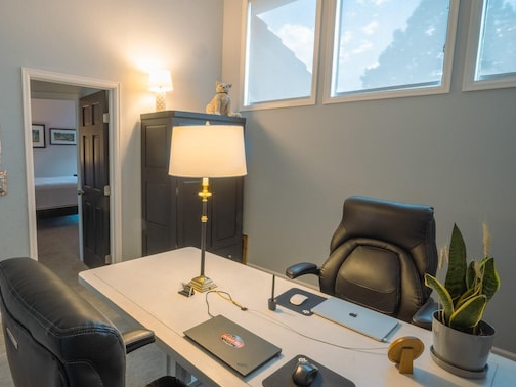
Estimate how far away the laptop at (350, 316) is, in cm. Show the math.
Endpoints: (317, 304), (393, 331)
Actual size ≈ 32.5 cm
Apparent size = √((393 - 317)² + (331 - 304)²) = 81 px
Focal length ≈ 310 px
Depth = focal length × actual size / apparent size = 310 × 32.5 / 81 = 124.4 cm
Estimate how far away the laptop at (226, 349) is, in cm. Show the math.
Endpoints: (183, 333), (281, 351)
Actual size ≈ 33.7 cm
Apparent size = √((281 - 183)² + (351 - 333)²) = 100 px
Depth = focal length × actual size / apparent size = 310 × 33.7 / 100 = 104.5 cm
